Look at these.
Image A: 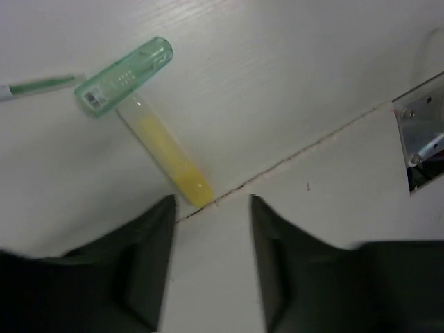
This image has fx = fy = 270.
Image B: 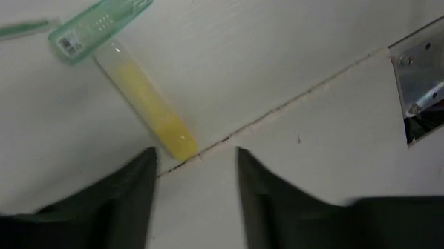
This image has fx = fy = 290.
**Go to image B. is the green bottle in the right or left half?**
left

